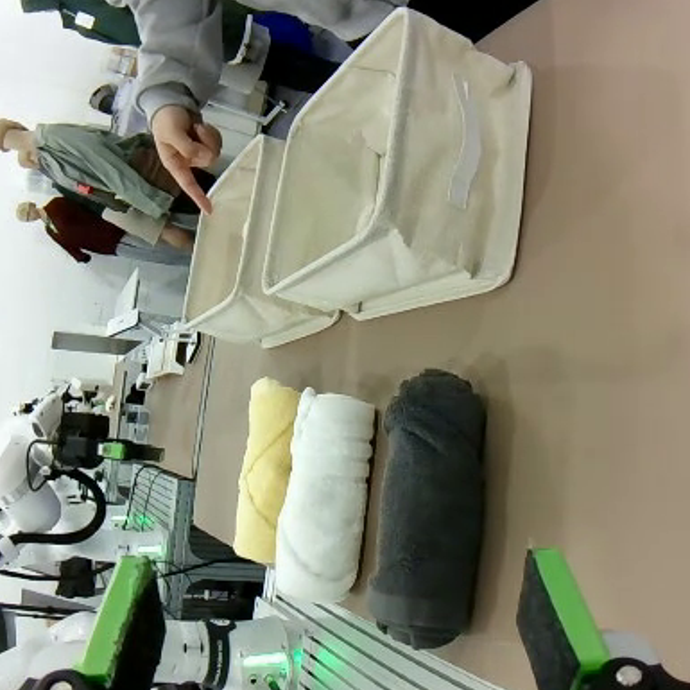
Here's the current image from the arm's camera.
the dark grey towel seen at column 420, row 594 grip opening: 8.0 centimetres
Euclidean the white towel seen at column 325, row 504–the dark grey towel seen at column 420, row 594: 18.5 centimetres
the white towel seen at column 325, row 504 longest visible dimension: 20.7 centimetres
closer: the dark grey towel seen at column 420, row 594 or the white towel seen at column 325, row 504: The dark grey towel
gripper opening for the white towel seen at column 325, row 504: 7.8 centimetres
